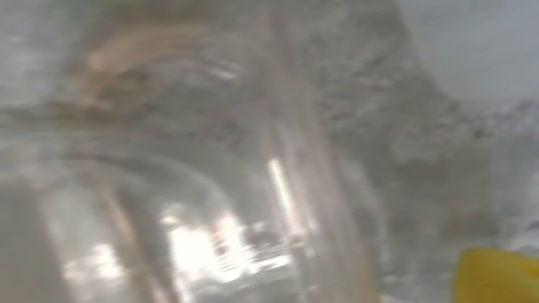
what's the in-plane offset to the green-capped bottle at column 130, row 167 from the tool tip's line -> Move the gripper 1.9 cm left and 1.1 cm up.
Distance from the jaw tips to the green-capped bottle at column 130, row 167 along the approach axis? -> Roughly 2.1 cm.
